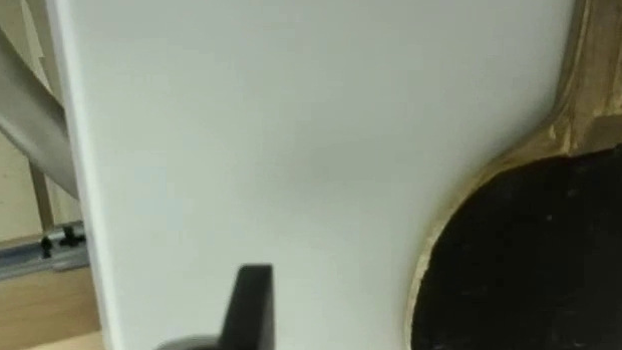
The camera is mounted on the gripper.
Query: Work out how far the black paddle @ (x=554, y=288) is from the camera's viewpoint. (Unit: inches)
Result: roughly 12.4 inches
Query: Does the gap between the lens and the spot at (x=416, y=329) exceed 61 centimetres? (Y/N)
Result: N
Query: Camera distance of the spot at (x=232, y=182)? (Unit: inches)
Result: roughly 9.5 inches
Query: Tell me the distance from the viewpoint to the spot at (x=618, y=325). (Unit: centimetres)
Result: roughly 35.1 centimetres
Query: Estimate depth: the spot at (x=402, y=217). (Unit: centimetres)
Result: roughly 27.9 centimetres
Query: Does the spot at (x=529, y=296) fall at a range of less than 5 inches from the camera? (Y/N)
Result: N
